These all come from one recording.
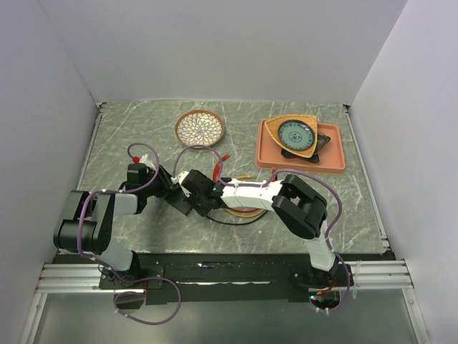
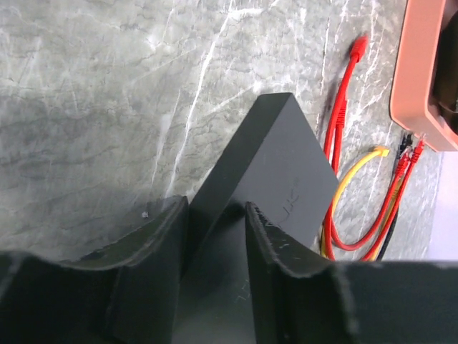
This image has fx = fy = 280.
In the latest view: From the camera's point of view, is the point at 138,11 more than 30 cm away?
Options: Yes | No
No

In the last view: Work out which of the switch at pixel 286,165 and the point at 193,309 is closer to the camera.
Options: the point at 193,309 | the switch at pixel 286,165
the point at 193,309

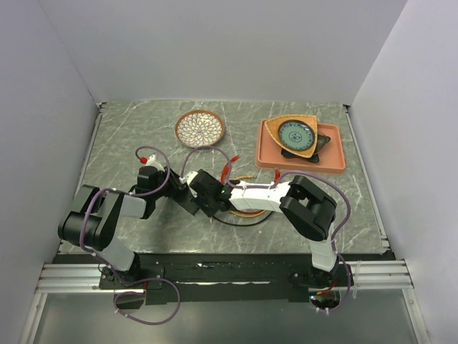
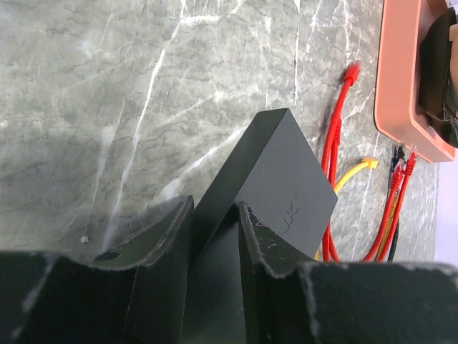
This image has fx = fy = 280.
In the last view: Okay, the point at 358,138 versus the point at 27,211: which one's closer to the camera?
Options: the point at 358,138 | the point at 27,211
the point at 27,211

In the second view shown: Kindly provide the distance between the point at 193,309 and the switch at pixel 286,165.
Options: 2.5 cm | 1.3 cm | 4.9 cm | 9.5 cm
9.5 cm

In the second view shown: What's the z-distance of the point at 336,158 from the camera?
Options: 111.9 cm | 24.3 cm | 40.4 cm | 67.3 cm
24.3 cm

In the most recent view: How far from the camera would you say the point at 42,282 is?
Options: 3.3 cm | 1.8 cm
3.3 cm

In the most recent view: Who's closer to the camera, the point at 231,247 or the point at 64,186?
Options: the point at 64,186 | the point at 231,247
the point at 64,186

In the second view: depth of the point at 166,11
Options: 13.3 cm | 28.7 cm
13.3 cm

